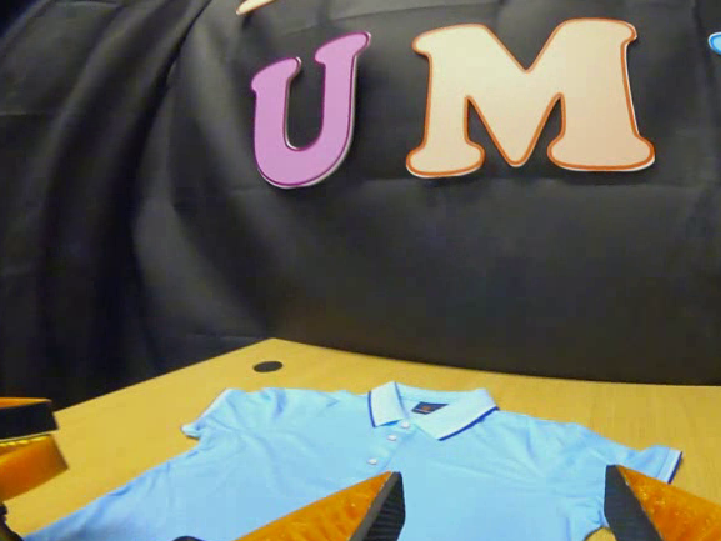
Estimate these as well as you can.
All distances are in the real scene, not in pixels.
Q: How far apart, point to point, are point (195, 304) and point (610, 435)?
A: Roughly 89 cm
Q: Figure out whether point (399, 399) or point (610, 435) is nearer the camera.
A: Point (610, 435)
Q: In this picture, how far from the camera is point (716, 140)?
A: Roughly 36 cm
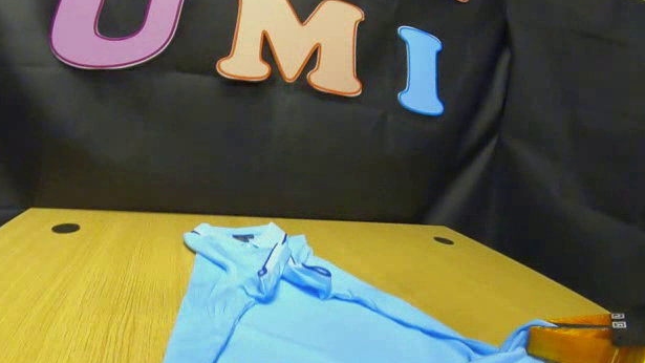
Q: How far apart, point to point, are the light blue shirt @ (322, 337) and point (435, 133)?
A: Roughly 73 cm
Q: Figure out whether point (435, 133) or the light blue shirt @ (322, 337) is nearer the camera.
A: The light blue shirt @ (322, 337)
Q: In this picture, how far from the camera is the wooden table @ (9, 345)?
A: Roughly 16 cm
